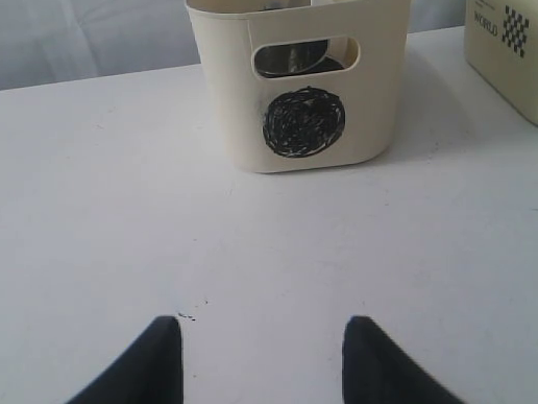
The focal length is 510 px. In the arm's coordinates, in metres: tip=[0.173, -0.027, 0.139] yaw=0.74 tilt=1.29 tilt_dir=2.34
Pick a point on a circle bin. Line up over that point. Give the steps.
Circle bin: pixel (314, 118)
Going straight down, the gripper lands: below the image
Error right in the image ≈ 0.035 m
Error up in the image ≈ 0.277 m
Image right, in the arm's axes = (cos(yaw), sin(yaw)) = (cos(0.74), sin(0.74)) = (0.738, 0.674)
Image up, in the arm's axes = (-sin(yaw), cos(yaw)) = (-0.674, 0.738)
Move = error right · image right + error up · image up = 0.035 · (0.738, 0.674) + 0.277 · (-0.674, 0.738) = (-0.161, 0.228) m
New position = tip + move = (0.173, -0.027) + (-0.161, 0.228) = (0.012, 0.201) m
Distance to move = √((-0.161)² + 0.228²) = 0.279 m
Lined up to begin with (within 0.02 m)? 0.279 ≥ 0.02, so no
